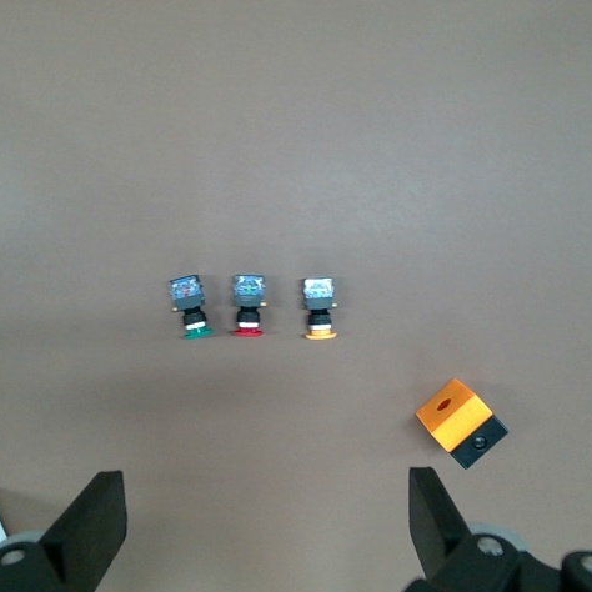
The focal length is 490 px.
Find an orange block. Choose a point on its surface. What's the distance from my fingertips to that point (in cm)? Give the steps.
Where the fingertips would meet: at (267, 477), depth ≈ 16.4 cm
Orange block: at (455, 412), depth ≈ 57.3 cm
Ahead = object depth - fingertip depth = 57.3 - 16.4 = 40.9 cm
Right of the fingertips ≈ 19.7 cm
Down from the fingertips ≈ 7.2 cm
Total distance = sqrt(ahead^2 + right^2 + down^2) = sqrt(40.9^2 + 19.7^2 + 7.2^2) = 46.0 cm
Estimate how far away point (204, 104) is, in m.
0.600
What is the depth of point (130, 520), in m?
0.665
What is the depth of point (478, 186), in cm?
61.6
